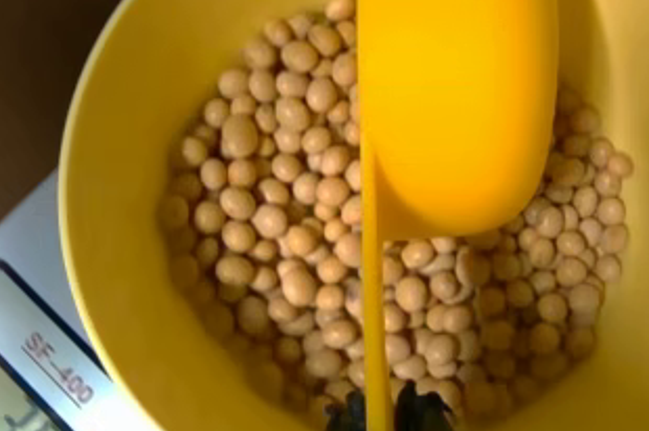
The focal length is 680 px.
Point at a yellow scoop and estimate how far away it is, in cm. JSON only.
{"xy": [459, 5], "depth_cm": 10.4}
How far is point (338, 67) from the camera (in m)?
0.149
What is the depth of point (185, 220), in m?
0.139
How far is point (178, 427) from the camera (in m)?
0.108
